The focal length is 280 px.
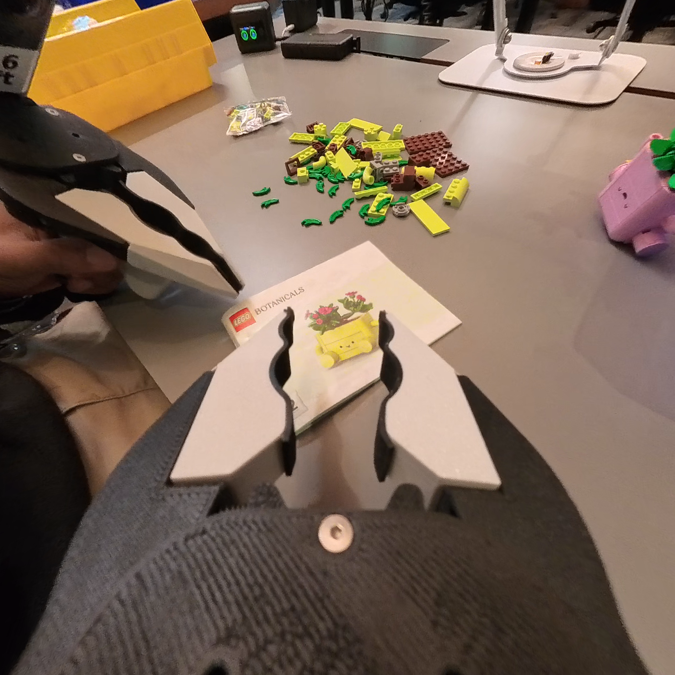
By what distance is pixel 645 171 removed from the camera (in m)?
0.186

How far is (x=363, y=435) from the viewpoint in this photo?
0.527ft

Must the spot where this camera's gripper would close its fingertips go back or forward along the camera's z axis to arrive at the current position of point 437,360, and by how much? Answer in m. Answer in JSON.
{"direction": "back", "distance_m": 0.055}

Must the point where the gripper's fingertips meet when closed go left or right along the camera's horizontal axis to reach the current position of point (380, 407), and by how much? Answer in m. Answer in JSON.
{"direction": "right", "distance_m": 0.025}

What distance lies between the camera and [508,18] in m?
2.639

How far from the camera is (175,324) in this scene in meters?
0.219

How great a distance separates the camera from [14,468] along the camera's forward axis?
0.497 feet

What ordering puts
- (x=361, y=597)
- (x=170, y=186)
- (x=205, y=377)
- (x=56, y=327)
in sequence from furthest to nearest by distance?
(x=56, y=327), (x=170, y=186), (x=205, y=377), (x=361, y=597)

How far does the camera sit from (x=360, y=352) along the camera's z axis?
186 millimetres

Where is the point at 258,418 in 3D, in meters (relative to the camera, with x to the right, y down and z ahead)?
(-0.021, 0.022, 0.076)

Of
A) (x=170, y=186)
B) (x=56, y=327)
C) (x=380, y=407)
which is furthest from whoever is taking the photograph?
(x=56, y=327)

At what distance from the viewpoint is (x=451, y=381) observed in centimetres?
8.9

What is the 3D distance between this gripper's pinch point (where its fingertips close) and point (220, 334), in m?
0.104

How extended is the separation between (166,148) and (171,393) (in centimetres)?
38.0

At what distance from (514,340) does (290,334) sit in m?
0.147

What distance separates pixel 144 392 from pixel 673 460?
32.1 cm

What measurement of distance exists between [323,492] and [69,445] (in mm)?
161

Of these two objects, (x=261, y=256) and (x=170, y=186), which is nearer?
(x=170, y=186)

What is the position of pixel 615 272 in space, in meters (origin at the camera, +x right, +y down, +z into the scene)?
(0.198, -0.046, 0.201)

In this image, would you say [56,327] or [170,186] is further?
[56,327]

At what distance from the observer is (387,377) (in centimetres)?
10.9

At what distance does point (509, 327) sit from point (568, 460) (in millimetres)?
82

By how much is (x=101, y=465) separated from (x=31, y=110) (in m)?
0.214

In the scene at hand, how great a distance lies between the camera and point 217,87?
0.502 metres

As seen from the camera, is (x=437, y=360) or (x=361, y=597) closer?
(x=361, y=597)

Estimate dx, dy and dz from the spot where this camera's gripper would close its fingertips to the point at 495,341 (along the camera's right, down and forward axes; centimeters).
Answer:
(10.2, 1.7, 3.0)

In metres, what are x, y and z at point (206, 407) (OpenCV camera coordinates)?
(-0.037, 0.020, 0.079)
